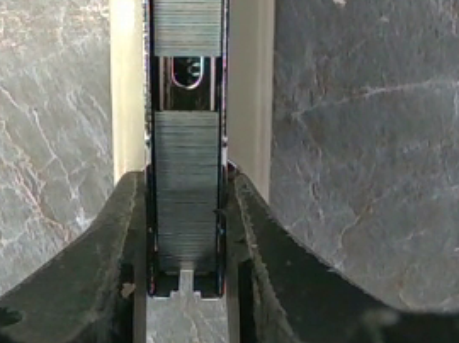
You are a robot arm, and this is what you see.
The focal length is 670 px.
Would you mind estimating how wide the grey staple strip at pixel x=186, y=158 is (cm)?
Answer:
My estimate is 1.2 cm.
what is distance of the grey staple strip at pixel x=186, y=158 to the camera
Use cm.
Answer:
Estimated at 12.5 cm.
